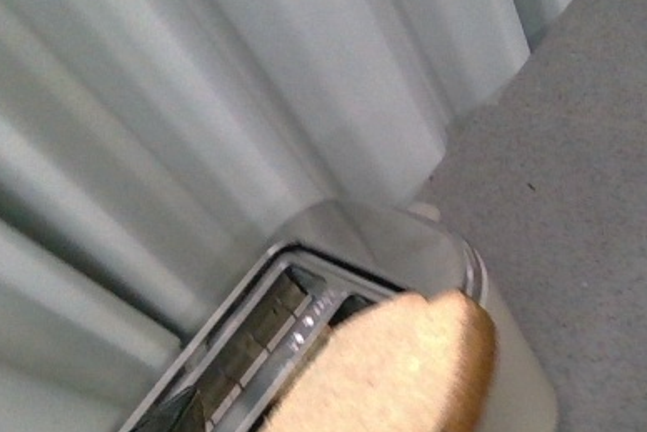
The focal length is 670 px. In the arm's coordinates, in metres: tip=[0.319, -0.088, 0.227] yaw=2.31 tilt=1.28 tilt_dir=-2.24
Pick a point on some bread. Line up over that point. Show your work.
Bread: at (357, 424)
Going straight down, the gripper lands: below the image
Gap right in the image ~ -0.086 m
Gap up in the image ~ 0.066 m
Image right, in the arm's axes = (cos(yaw), sin(yaw)) = (cos(2.31), sin(2.31)) = (-0.674, 0.739)
Image up, in the arm's axes = (-sin(yaw), cos(yaw)) = (-0.739, -0.674)
Move = gap right * image right + gap up * image up = -0.086 * (-0.674, 0.739) + 0.066 * (-0.739, -0.674) = (0.009, -0.108) m
Target = tip + move = (0.319, -0.088) + (0.009, -0.108) = (0.328, -0.196) m
Length of the move = sqrt(0.009**2 + (-0.108)**2) = 0.108 m
Lined up before moving (within 0.02 m)? 0.108 >= 0.02, so no
